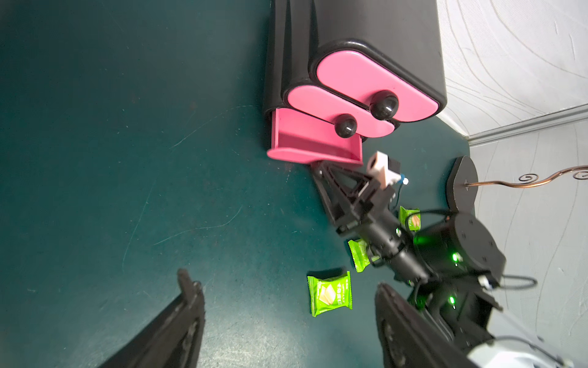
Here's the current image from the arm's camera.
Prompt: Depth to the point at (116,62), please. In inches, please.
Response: The point at (116,62) sits about 9.2in away.

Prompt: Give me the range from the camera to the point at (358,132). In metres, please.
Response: Close to 0.309m.

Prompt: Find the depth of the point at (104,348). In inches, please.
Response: The point at (104,348) sits about 7.9in away.

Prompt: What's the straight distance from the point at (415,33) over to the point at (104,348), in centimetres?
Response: The distance is about 44.5cm.

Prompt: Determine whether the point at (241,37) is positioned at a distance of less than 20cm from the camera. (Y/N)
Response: N

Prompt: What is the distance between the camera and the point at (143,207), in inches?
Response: That's 9.0in.

